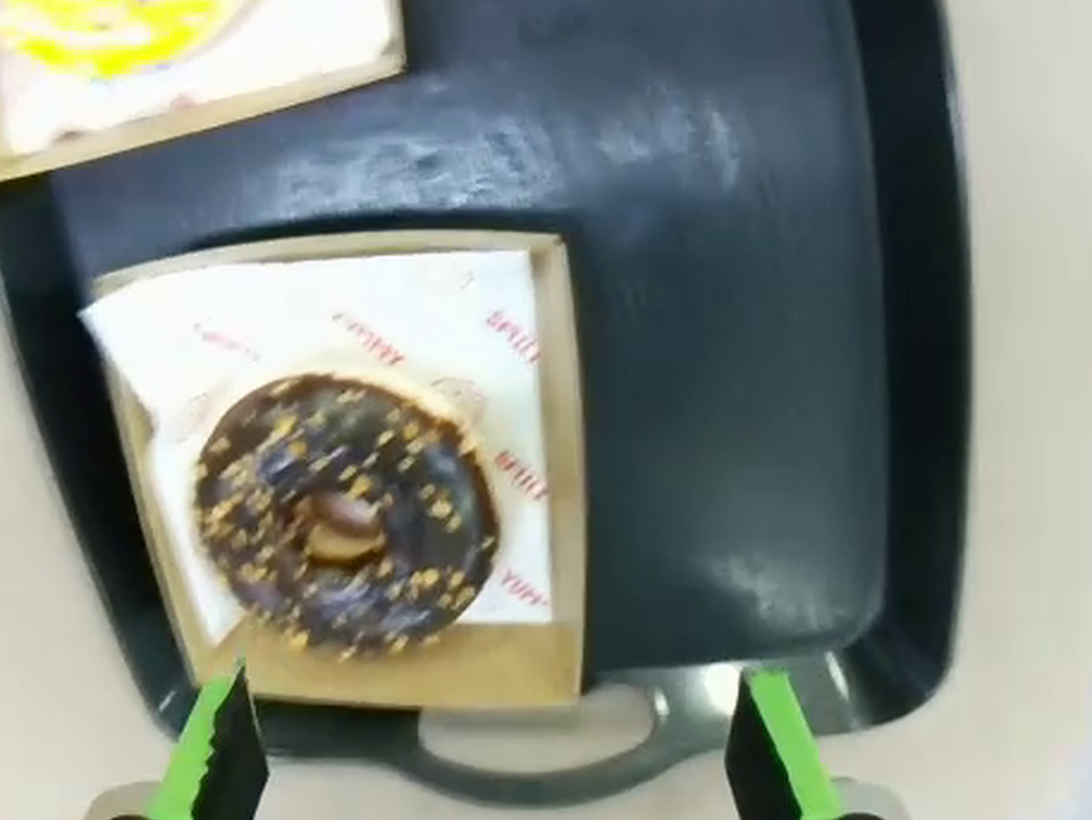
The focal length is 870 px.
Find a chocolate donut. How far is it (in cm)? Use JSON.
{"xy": [345, 510], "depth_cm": 24.3}
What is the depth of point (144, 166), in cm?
24.3
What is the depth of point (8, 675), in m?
0.35
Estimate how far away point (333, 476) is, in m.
0.24
